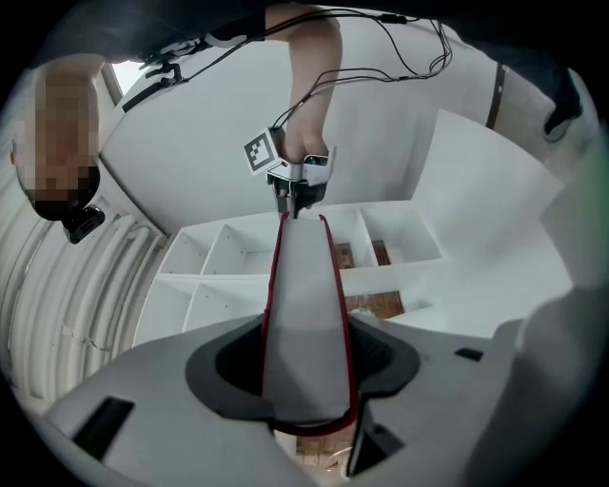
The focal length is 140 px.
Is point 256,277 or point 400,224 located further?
point 400,224

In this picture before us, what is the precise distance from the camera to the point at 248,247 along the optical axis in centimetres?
75.4

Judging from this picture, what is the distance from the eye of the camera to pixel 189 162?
67.9cm

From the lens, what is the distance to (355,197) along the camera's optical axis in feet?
2.912

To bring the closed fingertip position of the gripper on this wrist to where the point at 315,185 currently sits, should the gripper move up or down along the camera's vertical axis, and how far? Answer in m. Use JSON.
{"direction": "up", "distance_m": 0.173}

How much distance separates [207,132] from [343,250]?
99.1 centimetres

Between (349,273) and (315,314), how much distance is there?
1.044 feet

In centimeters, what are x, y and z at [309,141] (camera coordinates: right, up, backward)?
(1.0, 17.2, -21.4)

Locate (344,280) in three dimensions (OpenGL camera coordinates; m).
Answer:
(0.128, -0.118, -0.431)

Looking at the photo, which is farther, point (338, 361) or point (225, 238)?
point (225, 238)

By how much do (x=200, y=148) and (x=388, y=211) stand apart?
1.037 m

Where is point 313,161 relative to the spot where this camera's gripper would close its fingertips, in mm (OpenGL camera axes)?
(9, 195, -120)

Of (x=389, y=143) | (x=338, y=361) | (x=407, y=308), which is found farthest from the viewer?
(x=389, y=143)

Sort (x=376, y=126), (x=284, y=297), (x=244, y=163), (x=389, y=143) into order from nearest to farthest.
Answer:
(x=284, y=297) → (x=376, y=126) → (x=389, y=143) → (x=244, y=163)

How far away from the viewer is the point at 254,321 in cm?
9.2

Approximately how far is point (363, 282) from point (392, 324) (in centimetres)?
40.1

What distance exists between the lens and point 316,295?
10.5 cm

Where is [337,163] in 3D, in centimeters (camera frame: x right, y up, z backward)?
(18.2, 43.6, -71.7)

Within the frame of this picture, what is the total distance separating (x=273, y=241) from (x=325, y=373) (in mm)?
667

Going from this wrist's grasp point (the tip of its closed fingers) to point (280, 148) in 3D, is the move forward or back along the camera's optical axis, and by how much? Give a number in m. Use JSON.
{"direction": "forward", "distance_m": 0.114}

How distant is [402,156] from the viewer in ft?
2.105

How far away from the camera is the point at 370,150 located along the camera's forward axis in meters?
0.645

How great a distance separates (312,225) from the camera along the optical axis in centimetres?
14.6

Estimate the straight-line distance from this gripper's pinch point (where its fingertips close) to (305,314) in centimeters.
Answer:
1.4

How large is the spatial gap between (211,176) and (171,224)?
0.806 meters

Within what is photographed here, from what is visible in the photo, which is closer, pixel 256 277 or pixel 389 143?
pixel 256 277

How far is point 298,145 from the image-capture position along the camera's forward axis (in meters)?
0.216
